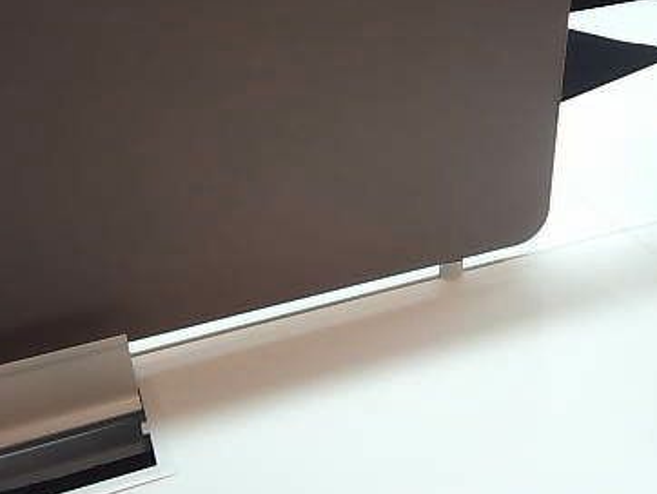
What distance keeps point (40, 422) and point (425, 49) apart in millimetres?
439

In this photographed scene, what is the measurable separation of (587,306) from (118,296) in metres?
0.424

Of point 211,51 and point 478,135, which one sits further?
point 478,135

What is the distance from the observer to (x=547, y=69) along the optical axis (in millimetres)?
731

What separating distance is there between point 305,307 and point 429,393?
16.8 cm

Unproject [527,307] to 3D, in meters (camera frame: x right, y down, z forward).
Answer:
(0.186, 0.057, 0.776)

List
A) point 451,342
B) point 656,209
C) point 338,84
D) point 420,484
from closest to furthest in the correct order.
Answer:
point 420,484 → point 338,84 → point 451,342 → point 656,209

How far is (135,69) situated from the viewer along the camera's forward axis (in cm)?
60.1

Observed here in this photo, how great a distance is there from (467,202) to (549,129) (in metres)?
0.100

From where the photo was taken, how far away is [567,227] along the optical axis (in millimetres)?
897

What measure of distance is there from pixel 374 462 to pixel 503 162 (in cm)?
30.9

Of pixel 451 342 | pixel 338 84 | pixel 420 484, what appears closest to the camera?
pixel 420 484

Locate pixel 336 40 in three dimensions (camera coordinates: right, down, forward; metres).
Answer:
(0.006, -0.163, 0.645)

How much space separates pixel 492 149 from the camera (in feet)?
2.476

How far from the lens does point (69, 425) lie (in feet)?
2.209

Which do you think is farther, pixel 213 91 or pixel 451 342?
pixel 451 342

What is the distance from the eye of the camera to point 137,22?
1.920 feet

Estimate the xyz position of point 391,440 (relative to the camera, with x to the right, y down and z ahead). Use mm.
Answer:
(48, 148, 636)

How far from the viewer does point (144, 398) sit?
27.49 inches

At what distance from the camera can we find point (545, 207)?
81.6 centimetres

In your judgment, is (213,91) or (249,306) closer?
(213,91)

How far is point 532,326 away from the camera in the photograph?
29.53 inches

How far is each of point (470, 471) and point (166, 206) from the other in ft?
1.024
